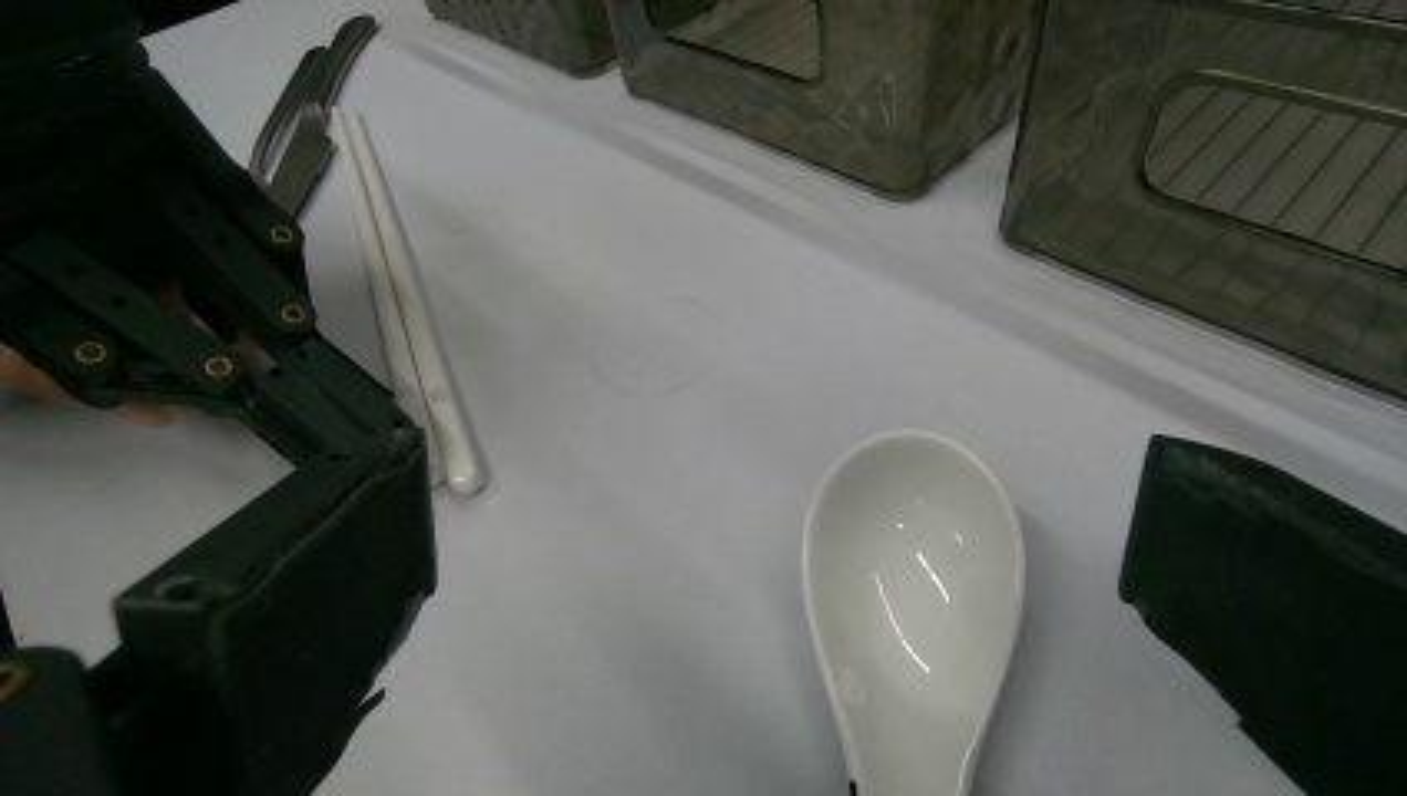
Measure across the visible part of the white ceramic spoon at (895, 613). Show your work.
Actual size ≈ 4.0 cm
Edge pixels: (808, 613), (1020, 613)
Size in the image = 1020 - 808 = 212 px
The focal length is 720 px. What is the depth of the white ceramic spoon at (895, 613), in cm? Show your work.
Depth = focal length * actual size / size in the image = 720 * 4.0 / 212 = 13.6 cm
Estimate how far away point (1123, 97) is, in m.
0.166
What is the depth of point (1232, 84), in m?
0.148
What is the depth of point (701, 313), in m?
0.216
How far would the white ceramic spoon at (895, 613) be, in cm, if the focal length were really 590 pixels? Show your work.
Depth = focal length * actual size / size in the image = 590 * 4.0 / 212 = 11.1 cm
